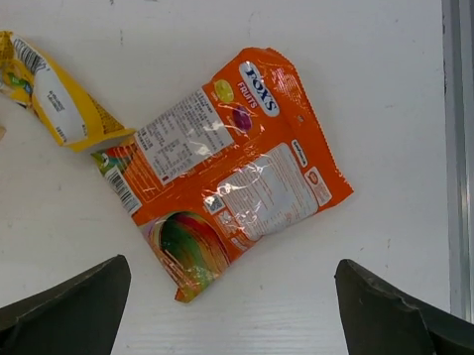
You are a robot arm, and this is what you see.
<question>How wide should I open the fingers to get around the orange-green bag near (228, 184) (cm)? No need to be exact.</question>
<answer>Around 15 cm</answer>
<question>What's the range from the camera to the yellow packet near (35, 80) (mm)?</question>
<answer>Around 262 mm</answer>
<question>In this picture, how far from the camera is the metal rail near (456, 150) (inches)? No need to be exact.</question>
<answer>Around 13 in</answer>
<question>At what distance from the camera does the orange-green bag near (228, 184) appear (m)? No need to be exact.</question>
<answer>Around 0.28 m</answer>
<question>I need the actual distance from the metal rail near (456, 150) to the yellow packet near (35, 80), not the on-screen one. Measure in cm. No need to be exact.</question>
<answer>Around 33 cm</answer>
